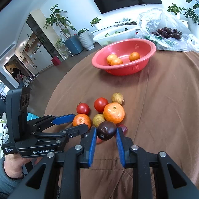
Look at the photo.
<question>Let's figure out how wide the dark purple plum near (x=106, y=132) is.</question>
<answer>2.7cm.</answer>
<question>Camera distance of the dark purple plum near (x=106, y=132)?</question>
<answer>11.2cm.</answer>
